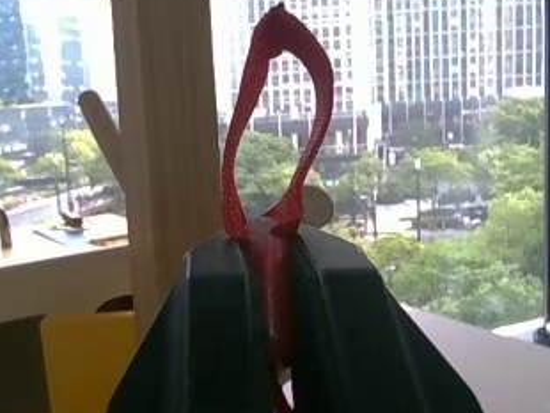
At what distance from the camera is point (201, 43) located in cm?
22.2

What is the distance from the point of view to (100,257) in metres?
0.382

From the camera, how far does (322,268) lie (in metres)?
0.082

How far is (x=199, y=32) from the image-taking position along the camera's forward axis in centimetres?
22.1

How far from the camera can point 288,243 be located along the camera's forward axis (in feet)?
0.303

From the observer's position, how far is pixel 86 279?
377 millimetres

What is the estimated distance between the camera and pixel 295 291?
0.083m

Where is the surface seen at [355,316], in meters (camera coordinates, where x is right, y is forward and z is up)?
(0.008, 0.075, -0.011)

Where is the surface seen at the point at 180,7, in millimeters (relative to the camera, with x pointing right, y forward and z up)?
(-30, 217, 62)

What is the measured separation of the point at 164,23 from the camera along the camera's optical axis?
0.214 metres

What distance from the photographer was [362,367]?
0.069m

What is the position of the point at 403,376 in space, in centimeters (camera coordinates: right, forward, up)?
(1.2, 6.9, -1.6)
